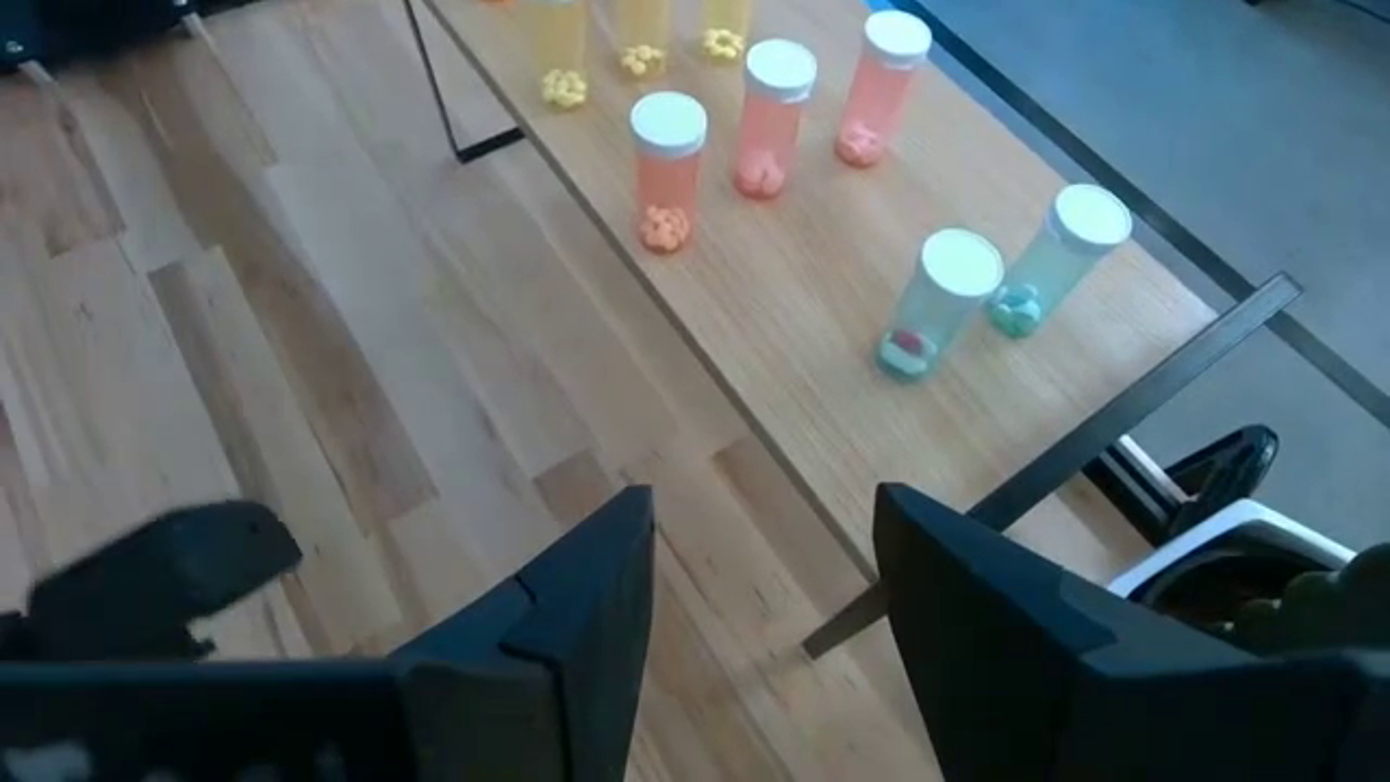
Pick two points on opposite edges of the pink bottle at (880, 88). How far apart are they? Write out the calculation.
Physical size ≈ 2.2 cm
Endpoints: (854, 82), (907, 96)
Size in the image = √((907 - 854)² + (96 - 82)²) = 55 px
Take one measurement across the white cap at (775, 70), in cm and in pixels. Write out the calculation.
Physical size ≈ 2.6 cm
Endpoints: (746, 70), (815, 70)
Size in the image = 815 - 746 = 69 px
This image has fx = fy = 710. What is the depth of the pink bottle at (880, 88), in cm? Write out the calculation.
Distance = focal length × physical size / size in the image = 710 × 2.2 / 55 = 28.4 cm
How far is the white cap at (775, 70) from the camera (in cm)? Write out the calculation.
Distance = focal length × physical size / size in the image = 710 × 2.6 / 69 = 26.8 cm
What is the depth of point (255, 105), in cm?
50.3
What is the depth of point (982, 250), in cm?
22.7
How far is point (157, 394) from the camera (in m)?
0.398
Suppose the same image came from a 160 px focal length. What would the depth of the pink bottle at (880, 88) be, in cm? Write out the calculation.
Distance = focal length × physical size / size in the image = 160 × 2.2 / 55 = 6.4 cm
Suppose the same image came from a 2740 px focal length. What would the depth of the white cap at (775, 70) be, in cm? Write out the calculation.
Distance = focal length × physical size / size in the image = 2740 × 2.6 / 69 = 103.2 cm
